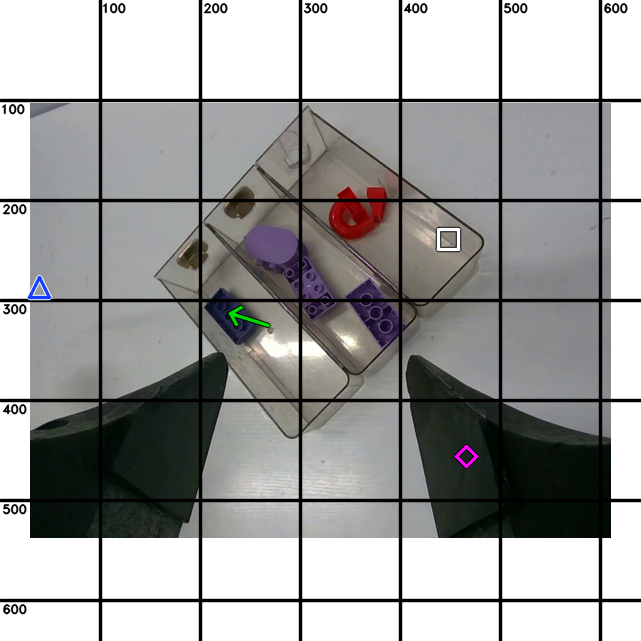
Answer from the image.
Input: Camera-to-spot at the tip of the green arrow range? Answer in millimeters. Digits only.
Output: 401
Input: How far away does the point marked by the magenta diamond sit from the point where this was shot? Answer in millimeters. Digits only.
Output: 83
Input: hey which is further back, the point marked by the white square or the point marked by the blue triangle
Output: point marked by the blue triangle
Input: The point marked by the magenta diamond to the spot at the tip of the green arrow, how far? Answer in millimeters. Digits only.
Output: 351
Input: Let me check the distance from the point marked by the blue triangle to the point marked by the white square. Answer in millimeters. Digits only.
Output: 564
